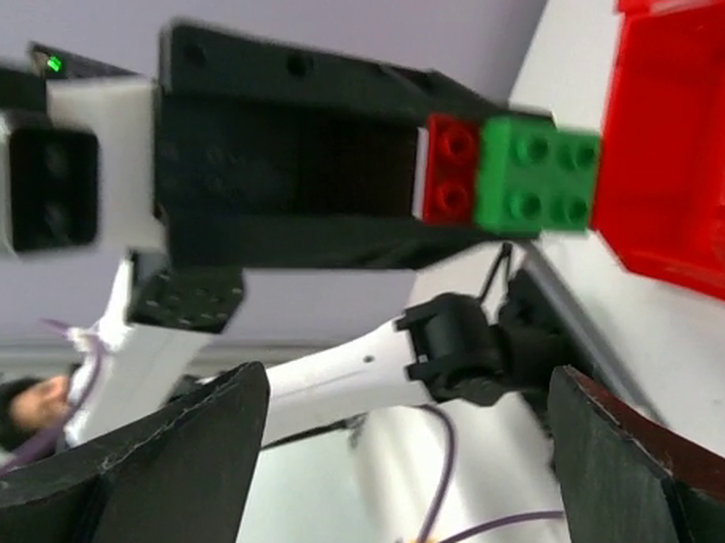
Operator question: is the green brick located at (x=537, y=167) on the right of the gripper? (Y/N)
Y
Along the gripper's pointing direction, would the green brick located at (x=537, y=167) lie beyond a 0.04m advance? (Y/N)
Y
